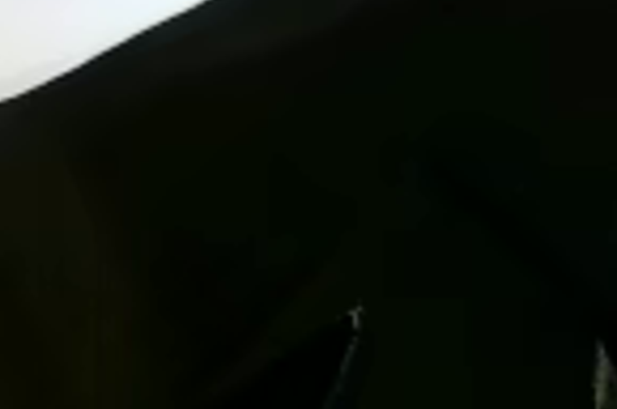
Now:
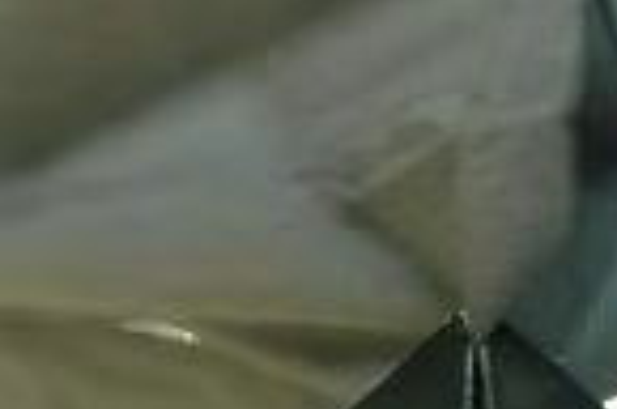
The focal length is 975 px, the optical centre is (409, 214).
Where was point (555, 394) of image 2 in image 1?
on the gripper
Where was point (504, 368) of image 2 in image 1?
on the gripper
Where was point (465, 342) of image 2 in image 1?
on the gripper
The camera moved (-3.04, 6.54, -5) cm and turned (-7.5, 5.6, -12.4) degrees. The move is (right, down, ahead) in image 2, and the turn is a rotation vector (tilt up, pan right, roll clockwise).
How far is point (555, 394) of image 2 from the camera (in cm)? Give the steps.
In image 1: it moves with the camera, so can't triangulate
Depth ≈ 13.5 cm
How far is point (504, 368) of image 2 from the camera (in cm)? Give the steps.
In image 1: it moves with the camera, so can't triangulate
Depth ≈ 14.6 cm
